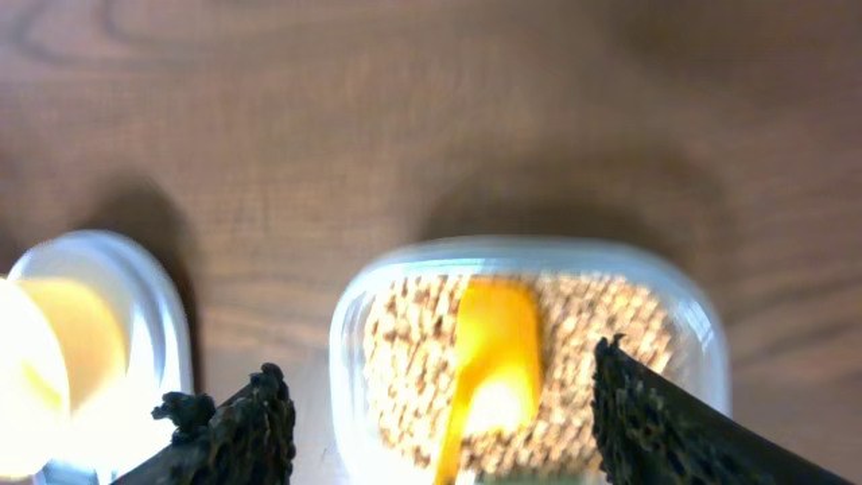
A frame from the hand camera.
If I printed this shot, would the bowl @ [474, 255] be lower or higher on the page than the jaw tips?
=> Higher.
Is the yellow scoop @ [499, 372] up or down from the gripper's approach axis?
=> Down.
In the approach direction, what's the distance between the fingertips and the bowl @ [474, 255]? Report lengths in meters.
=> 0.094 m forward.
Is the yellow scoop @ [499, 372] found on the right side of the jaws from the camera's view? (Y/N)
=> Y.
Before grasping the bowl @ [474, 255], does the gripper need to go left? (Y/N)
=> N.
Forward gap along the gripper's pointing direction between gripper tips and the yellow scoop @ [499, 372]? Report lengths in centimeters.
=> Roughly 6.1 cm.
